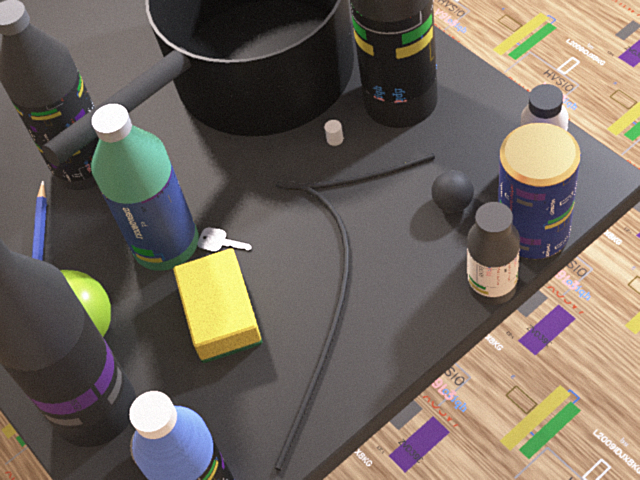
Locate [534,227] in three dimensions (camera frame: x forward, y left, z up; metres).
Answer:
(0.923, -0.186, 0.011)

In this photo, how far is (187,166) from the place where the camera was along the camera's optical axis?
107.9 cm

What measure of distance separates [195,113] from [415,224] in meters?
0.27

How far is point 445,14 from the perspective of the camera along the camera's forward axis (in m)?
2.02

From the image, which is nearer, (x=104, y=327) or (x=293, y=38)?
(x=104, y=327)

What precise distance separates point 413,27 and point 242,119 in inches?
8.14

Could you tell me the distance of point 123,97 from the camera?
3.173 ft

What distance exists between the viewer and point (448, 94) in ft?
3.57

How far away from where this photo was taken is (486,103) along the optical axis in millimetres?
1076

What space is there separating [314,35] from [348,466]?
2.487 feet

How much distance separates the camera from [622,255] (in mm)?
1685

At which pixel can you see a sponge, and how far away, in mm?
(217, 306), 943 mm

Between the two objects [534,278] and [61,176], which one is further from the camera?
[61,176]

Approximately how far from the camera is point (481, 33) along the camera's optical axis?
6.491 feet

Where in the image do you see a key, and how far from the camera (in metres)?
(217,241), 1.021 metres

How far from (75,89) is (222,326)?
263mm

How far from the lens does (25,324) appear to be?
0.76m

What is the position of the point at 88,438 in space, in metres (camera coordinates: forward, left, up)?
(0.907, 0.198, -0.169)

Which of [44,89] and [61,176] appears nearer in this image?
[44,89]
